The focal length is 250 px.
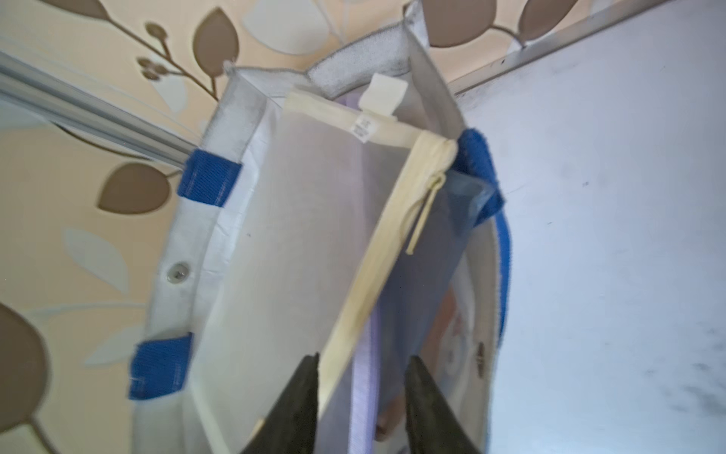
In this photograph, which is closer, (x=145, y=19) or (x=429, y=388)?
(x=429, y=388)

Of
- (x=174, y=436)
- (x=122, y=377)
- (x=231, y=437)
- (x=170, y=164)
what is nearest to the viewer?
(x=231, y=437)

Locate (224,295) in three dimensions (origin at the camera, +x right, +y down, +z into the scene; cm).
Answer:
(-10.3, 4.8, 19.0)

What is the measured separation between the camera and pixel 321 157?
0.495 ft

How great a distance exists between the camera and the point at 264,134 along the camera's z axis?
0.688ft

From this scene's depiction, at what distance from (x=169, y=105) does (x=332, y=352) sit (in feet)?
1.288

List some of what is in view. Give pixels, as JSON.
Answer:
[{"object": "cream-trimmed mesh pencil pouch", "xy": [298, 220]}, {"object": "purple zip strip", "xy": [365, 393]}]

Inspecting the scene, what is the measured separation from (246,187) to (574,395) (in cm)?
36.8

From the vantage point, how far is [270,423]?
0.211ft

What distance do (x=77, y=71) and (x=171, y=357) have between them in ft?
1.054

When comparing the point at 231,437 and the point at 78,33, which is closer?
the point at 231,437

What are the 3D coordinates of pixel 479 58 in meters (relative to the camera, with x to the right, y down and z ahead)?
(0.159, -0.213, 0.344)

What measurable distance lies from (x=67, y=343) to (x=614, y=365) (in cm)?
55.9

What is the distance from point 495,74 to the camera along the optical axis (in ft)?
1.108

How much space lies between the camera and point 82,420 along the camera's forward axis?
26.7 centimetres

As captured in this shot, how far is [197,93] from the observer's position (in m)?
0.331

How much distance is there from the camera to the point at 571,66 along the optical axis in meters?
0.299

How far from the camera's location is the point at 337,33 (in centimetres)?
28.5
